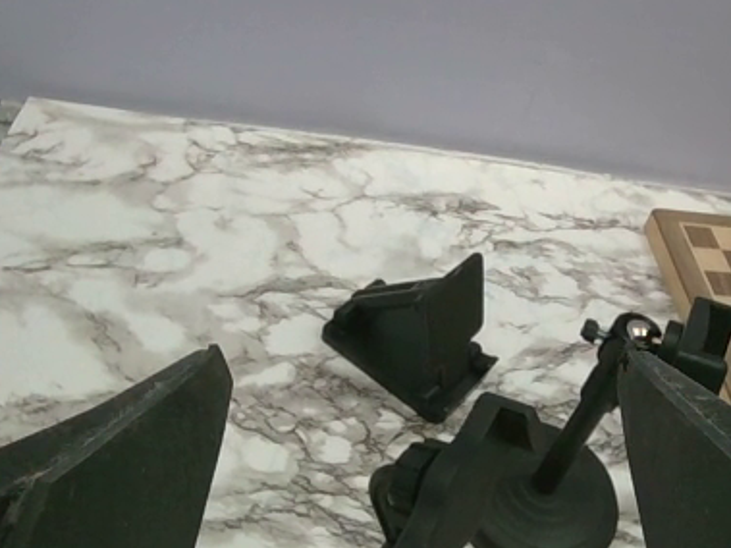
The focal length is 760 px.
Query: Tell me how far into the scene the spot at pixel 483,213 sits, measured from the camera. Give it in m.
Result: 0.703 m or so.
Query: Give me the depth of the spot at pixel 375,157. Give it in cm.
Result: Maybe 73.9 cm.
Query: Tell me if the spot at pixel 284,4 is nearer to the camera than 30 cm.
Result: no
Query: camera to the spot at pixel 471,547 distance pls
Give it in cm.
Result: Depth: 47.2 cm.
